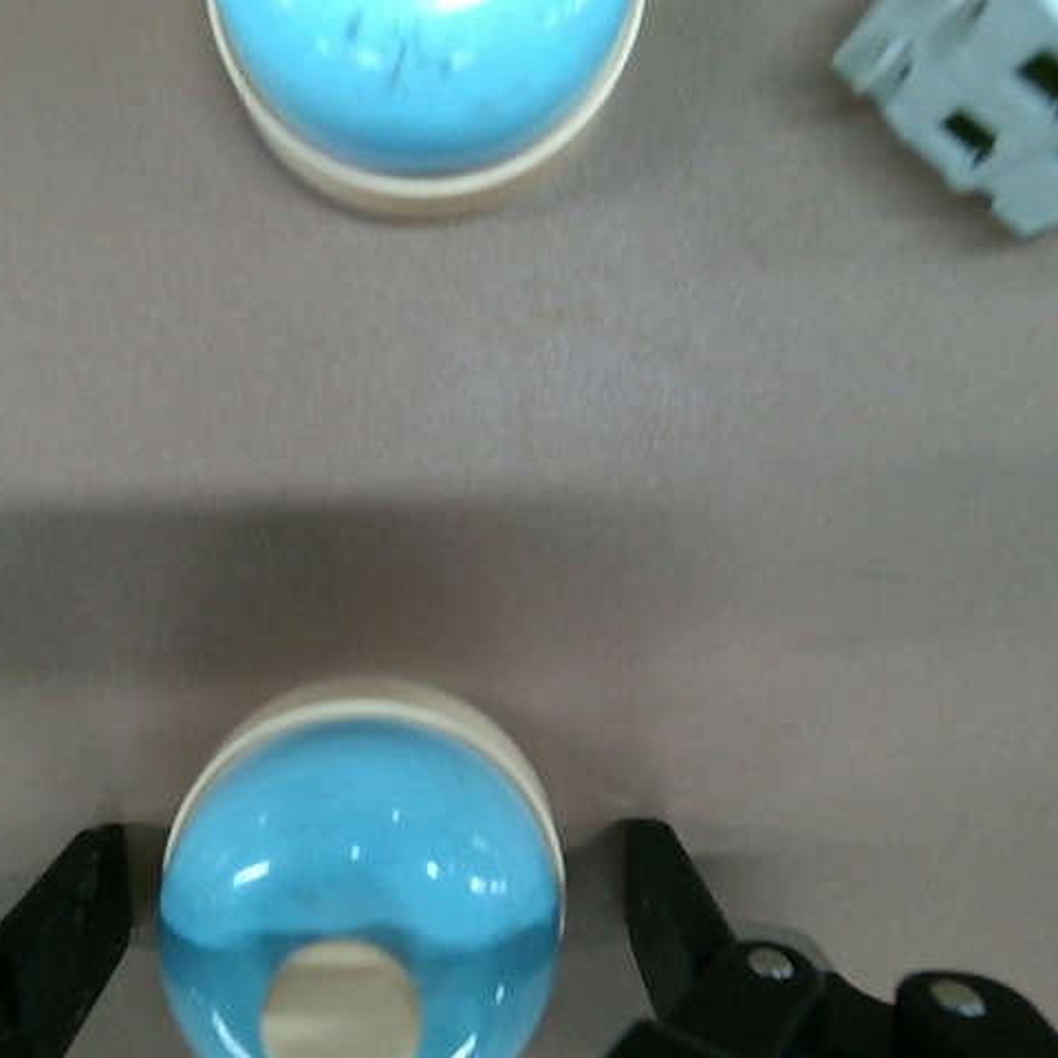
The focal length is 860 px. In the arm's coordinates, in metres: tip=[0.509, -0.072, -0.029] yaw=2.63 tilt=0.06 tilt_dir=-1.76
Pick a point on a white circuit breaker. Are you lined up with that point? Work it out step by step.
White circuit breaker: pixel (1008, 93)
Where the gripper would land: (376, 842)
Gap right in the picture ≈ 0.089 m
Gap up in the picture ≈ 0.120 m
Picture right, in the arm's axes = (cos(yaw), sin(yaw)) = (cos(2.63), sin(2.63)) = (-0.872, 0.490)
Picture up, in the arm's axes = (-sin(yaw), cos(yaw)) = (-0.490, -0.872)
Move = gap right × picture right + gap up × picture up = 0.089 × (-0.872, 0.490) + 0.120 × (-0.490, -0.872) = (-0.136, -0.061) m
New position = tip + move = (0.509, -0.072) + (-0.136, -0.061) = (0.373, -0.133) m
Distance to move = √((-0.136)² + (-0.061)²) = 0.149 m
Lined up (within 0.02 m)? 0.149 ≥ 0.02, so no
